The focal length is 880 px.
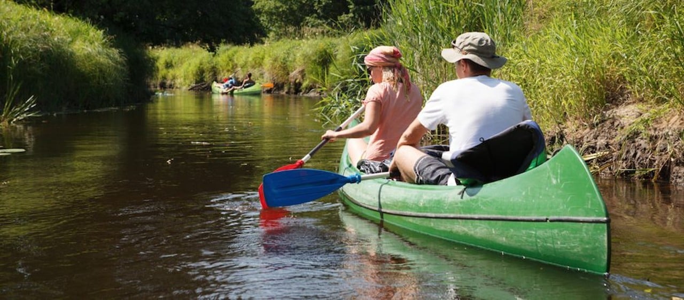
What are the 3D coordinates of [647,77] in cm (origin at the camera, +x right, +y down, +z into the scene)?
(281, -67, 805)

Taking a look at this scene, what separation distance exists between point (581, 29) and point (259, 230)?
4567 millimetres

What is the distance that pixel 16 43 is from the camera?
48.8 feet

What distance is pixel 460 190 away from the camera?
548 cm

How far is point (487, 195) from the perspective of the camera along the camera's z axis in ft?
17.2

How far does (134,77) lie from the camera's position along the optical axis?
23547 mm

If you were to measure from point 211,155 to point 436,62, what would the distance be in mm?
3109

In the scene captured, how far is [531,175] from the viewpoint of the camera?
4.96 m

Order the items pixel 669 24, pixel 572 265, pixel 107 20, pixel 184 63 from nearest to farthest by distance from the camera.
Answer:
pixel 572 265, pixel 669 24, pixel 107 20, pixel 184 63

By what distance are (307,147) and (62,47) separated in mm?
7634

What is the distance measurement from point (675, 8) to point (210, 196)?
4520mm

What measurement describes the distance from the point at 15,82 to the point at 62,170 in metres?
6.13

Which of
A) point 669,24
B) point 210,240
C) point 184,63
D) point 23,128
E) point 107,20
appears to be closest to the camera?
point 210,240

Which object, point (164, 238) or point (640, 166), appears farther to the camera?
point (640, 166)

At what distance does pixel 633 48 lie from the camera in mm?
8133

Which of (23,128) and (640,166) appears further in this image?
(23,128)

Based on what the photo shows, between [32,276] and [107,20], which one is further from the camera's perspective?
[107,20]

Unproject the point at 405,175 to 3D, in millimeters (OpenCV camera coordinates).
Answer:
(462, 182, 6328)

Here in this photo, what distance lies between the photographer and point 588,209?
15.2 ft

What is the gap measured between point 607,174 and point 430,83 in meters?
2.23

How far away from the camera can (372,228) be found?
6.49 meters

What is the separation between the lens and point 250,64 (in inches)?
1425

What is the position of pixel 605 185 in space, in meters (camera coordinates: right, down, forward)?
(2.40, 0.32, 8.00)
